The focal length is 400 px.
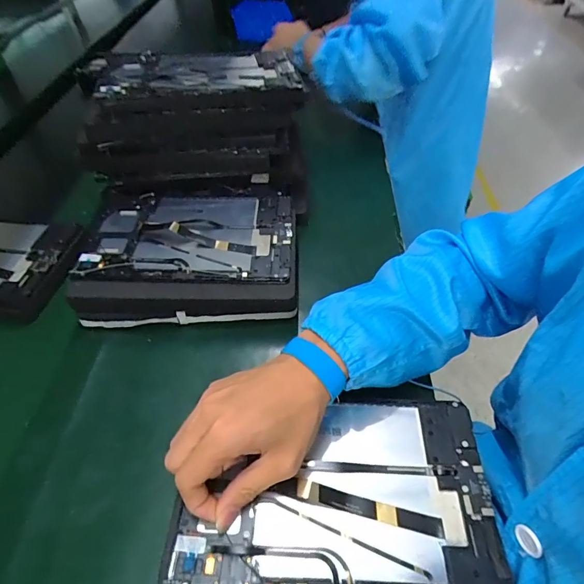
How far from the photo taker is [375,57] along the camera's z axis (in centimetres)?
59.5

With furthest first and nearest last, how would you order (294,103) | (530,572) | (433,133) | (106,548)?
(433,133)
(294,103)
(106,548)
(530,572)

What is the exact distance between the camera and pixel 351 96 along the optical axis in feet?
2.087

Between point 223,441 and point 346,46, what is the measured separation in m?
0.600

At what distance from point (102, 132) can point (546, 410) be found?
510 mm

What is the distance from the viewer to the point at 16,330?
1.467 feet

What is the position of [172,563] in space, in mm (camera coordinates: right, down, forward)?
(-85, 193, 286)

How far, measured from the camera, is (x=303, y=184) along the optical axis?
0.576 metres

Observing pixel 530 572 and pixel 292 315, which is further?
pixel 292 315

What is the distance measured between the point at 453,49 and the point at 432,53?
0.073m

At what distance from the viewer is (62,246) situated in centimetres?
51.2

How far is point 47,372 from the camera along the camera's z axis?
415 mm

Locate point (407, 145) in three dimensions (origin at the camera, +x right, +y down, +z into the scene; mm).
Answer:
(232, -295, 806)

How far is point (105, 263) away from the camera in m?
0.445

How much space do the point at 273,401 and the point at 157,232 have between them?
0.272 metres

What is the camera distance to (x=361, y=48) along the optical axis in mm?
596

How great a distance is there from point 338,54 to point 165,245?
16.07 inches

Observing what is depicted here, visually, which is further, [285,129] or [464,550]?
[285,129]

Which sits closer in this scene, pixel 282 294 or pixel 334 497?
pixel 334 497

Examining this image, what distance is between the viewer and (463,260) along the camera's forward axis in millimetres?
388

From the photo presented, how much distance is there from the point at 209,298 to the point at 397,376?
0.671ft

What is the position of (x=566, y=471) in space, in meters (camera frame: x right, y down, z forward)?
(0.151, 0.099, 0.221)

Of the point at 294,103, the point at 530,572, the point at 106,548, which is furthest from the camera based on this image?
the point at 294,103
